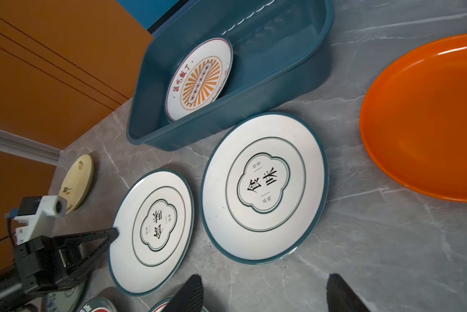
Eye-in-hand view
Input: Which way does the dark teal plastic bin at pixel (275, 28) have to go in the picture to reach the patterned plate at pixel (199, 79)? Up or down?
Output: down
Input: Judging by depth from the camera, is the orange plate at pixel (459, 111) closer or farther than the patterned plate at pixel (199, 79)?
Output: closer
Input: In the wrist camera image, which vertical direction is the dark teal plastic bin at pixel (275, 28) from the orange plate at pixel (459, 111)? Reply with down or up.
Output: up
